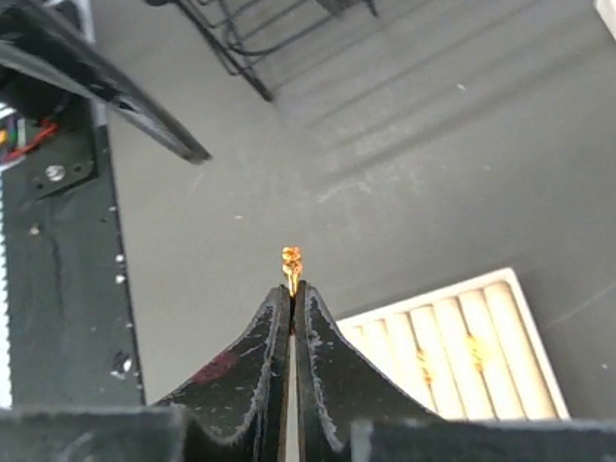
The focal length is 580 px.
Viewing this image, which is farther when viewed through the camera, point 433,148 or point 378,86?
point 378,86

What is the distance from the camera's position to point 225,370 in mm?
92

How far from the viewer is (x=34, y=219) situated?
50.2 centimetres

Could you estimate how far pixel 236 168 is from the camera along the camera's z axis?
1.474 feet

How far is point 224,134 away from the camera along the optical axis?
462 mm

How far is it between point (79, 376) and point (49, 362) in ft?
0.106

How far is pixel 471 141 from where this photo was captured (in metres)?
0.389

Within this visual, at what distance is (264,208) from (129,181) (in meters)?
0.130

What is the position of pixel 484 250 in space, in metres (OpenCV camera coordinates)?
(0.112, 0.012, 0.367)

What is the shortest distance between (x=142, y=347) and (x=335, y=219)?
174mm

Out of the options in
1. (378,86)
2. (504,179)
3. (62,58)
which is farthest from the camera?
(378,86)

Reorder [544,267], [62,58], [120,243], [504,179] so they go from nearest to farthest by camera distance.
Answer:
[62,58], [544,267], [504,179], [120,243]

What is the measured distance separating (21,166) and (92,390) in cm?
22.2

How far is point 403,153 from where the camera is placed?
1.324 feet

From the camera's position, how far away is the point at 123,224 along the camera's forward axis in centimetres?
47.4

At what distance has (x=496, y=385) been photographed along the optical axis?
33.1cm

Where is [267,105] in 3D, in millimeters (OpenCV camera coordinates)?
(-32, -98, 455)

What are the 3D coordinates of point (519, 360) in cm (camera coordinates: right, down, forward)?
(12.0, 7.3, 32.9)

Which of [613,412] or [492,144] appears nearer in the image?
[613,412]

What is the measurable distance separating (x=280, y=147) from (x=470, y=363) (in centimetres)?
20.8

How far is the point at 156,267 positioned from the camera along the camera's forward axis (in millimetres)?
451

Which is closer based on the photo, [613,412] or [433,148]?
[613,412]

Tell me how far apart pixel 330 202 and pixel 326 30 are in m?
0.143
